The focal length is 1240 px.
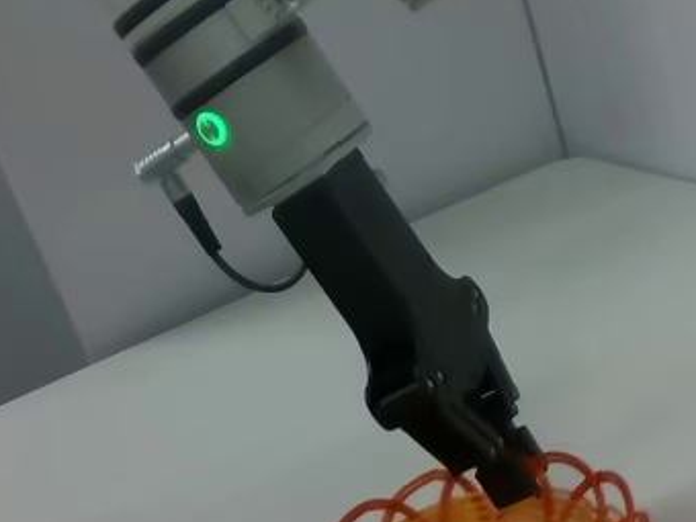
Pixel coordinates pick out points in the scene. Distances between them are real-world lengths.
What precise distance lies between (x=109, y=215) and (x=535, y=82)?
0.349 metres

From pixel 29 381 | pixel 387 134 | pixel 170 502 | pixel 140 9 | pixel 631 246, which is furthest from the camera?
pixel 29 381

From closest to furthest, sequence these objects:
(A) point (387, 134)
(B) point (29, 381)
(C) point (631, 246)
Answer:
(C) point (631, 246), (A) point (387, 134), (B) point (29, 381)

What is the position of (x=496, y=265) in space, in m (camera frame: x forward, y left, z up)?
(0.820, -0.098, -0.003)

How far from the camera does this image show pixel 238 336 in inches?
33.48

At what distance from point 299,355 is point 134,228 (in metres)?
0.187

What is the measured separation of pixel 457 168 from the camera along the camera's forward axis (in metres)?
0.976

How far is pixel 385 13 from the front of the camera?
3.037 ft

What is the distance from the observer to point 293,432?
68.5cm

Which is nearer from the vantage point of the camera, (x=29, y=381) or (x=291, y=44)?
(x=291, y=44)

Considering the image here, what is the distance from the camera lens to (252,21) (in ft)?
1.329

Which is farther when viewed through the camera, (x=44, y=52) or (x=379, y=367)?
(x=44, y=52)

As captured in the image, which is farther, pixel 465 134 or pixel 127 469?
pixel 465 134

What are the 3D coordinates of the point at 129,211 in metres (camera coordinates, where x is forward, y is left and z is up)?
(0.895, 0.157, 0.036)

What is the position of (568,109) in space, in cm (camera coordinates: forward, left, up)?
(97.0, -17.2, 11.9)

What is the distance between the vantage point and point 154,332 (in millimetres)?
924

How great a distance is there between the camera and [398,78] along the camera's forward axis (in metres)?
0.941

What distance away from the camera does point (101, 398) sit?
2.730ft

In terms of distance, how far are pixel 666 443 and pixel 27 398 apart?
1.625ft

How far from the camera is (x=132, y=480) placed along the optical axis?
697 millimetres

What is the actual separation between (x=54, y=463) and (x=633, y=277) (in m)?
0.365

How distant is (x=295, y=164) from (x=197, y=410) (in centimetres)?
37.5

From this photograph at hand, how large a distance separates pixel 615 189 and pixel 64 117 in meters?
0.390
